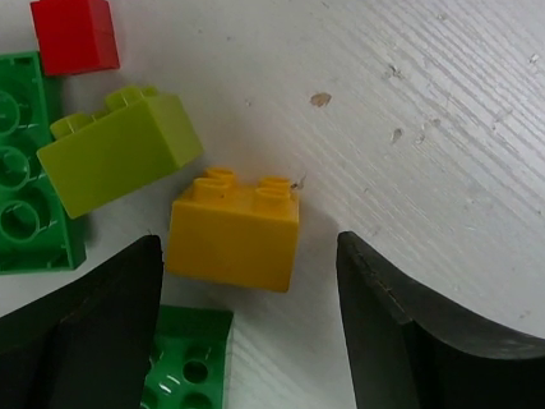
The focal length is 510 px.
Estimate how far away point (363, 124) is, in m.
0.148
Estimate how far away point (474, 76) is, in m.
0.143
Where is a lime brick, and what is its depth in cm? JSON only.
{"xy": [112, 152], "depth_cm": 12.2}
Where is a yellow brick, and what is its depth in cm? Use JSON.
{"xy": [234, 233], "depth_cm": 12.4}
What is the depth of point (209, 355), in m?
0.145
